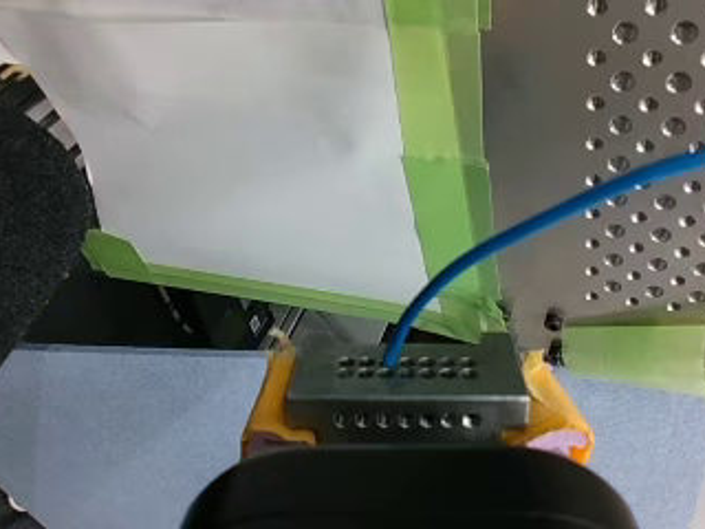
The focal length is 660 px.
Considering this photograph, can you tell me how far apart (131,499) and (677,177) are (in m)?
0.535

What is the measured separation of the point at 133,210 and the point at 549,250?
11.60 inches

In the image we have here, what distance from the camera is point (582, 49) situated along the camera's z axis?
0.251m

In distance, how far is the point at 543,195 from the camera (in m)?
0.312

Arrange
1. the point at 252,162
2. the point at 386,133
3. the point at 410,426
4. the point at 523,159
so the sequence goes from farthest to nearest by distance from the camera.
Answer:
the point at 252,162 → the point at 386,133 → the point at 523,159 → the point at 410,426

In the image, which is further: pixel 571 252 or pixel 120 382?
pixel 120 382

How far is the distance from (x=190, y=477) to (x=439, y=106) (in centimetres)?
40.4

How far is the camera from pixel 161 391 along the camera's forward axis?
0.502 metres

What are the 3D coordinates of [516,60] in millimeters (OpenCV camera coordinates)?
(66, -82, 266)

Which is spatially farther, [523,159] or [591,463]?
[591,463]

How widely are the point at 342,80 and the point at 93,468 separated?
0.443m

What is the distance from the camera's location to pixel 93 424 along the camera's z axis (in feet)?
1.800

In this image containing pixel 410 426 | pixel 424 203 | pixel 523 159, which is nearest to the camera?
pixel 410 426

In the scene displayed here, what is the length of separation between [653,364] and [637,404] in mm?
66

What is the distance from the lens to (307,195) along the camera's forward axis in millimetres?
381

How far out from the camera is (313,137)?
0.345 metres

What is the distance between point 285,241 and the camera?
423 millimetres

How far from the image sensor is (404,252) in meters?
0.385

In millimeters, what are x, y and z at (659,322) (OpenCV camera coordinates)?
(164, 31, 345)

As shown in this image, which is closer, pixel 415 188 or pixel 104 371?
pixel 415 188

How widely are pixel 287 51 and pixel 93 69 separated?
0.146 m

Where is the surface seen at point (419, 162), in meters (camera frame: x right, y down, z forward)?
(0.033, -0.050, 0.327)

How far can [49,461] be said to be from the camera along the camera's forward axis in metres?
0.600
